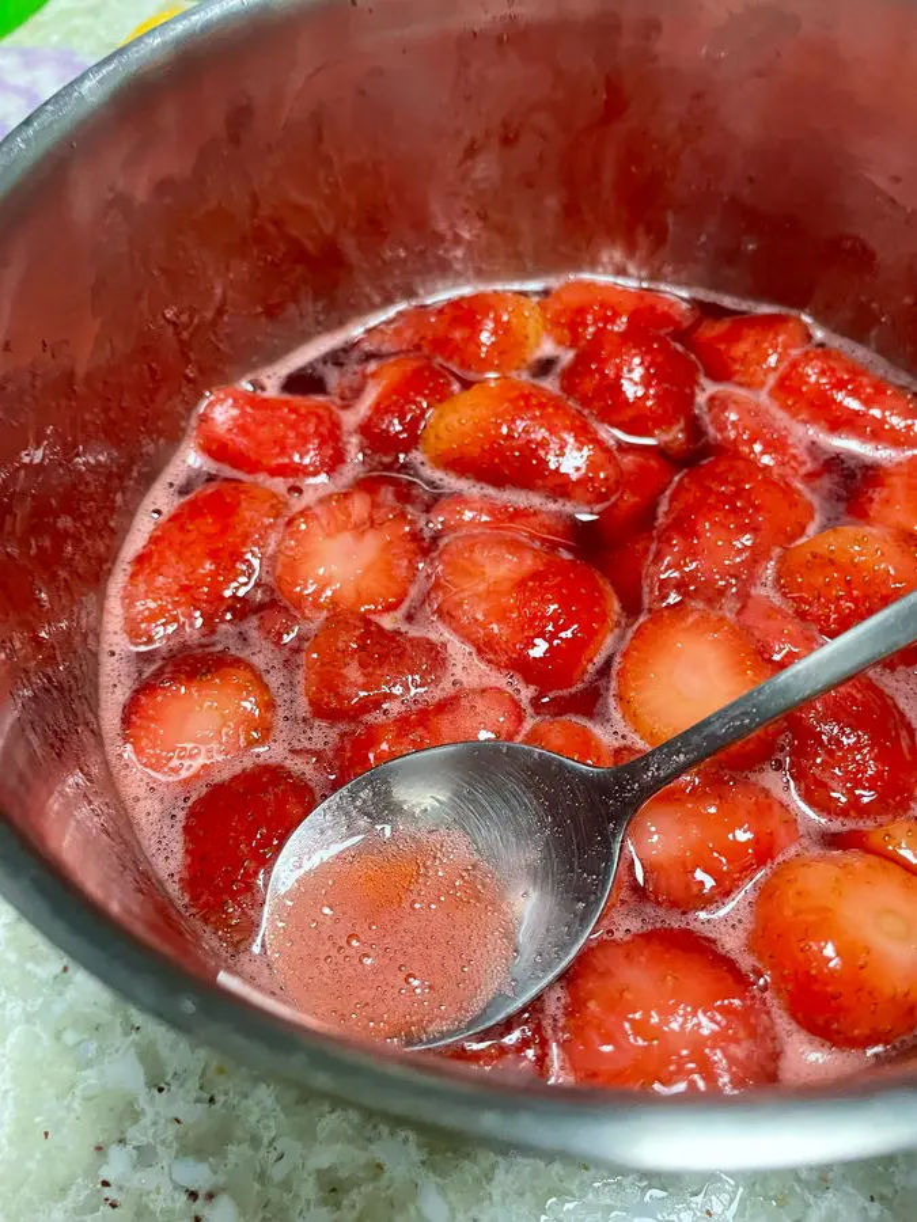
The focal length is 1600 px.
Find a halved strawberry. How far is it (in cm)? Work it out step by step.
Position in the image: (664, 1016)
Edges: (567, 991), (776, 1046)
Size in pixels = sqrt((776 - 567)^2 + (1046 - 991)^2) = 216 px
Actual size: about 3.0 cm
Distance from the camera = focal length * actual size / size in pixels = 1600 * 3.0 / 216 = 22.2 cm
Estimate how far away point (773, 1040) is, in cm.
22.7
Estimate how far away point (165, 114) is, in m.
0.27
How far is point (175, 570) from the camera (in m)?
0.28
